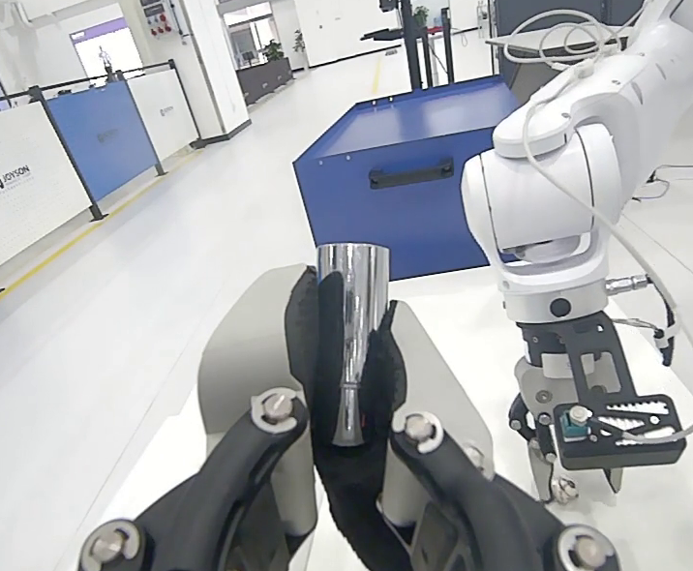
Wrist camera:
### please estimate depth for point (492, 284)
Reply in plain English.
Depth: 0.7 m.

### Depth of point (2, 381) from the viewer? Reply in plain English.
Close to 2.1 m.

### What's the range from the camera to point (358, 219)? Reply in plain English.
Its depth is about 0.8 m.

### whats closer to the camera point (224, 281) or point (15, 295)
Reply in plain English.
Point (224, 281), I think.

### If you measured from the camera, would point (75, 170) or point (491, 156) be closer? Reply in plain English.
Point (491, 156) is the nearer one.

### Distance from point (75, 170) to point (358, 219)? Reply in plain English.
About 4.2 m, straight-line.

